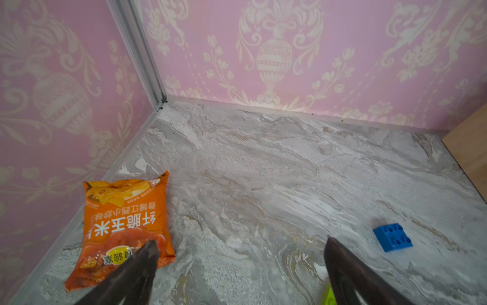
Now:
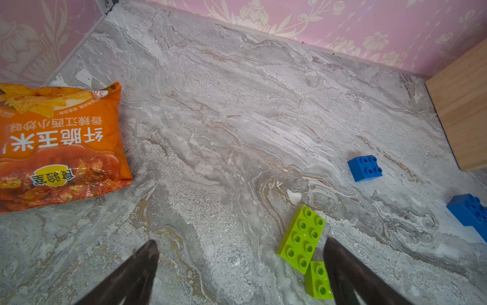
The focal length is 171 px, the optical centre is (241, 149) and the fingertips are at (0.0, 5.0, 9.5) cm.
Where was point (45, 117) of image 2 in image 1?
[118, 206]
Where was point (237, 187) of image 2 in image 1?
[265, 260]
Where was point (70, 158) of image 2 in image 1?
[131, 240]
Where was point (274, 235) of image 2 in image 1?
out of view
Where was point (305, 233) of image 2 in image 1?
out of view
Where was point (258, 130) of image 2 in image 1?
[280, 201]
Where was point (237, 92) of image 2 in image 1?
[259, 166]
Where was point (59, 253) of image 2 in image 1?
out of view
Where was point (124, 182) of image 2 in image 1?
[169, 259]
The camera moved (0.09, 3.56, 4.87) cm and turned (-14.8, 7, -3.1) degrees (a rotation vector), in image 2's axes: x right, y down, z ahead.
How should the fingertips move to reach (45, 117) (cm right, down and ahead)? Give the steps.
Same point in image 1: (118, 206)
Lens distortion: small
With the camera's turn undone = (118, 206) rotated by (14.8, -7, 3.1) degrees = (88, 156)
Shift in x = 88 - 45 = 43 px
Pixels from centre = 88 - 241 = -153 px
Depth = (focal length * move right - pixels from centre * move ahead) / shift = (171 * 0.09 - (-153) * 4.87) / 43 = (15.39 - (-745.11)) / 43 = 760.5 / 43 = 17.7 cm
Right of the camera ~ -20.3 cm
Down from the camera ~ -3.1 cm
From the fingertips = (right, down, depth) - fingertips = (-20.3, -3.1, 17.7) - (0.0, 5.0, 9.5) = (-20.3, -8.1, 8.2) cm
Between the fingers? no
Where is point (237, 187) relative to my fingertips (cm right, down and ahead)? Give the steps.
Same point in image 1: (265, 260)
Lens distortion: small, but non-square pixels can throw off triangulation
Estimated depth ~ 23.2 cm
Right of the camera ~ -0.6 cm
Down from the camera ~ 4.8 cm
From the fingertips = (right, down, depth) - fingertips = (-0.6, 4.8, 23.2) - (0.0, 5.0, 9.5) = (-0.6, -0.2, 13.7) cm
Between the fingers? no
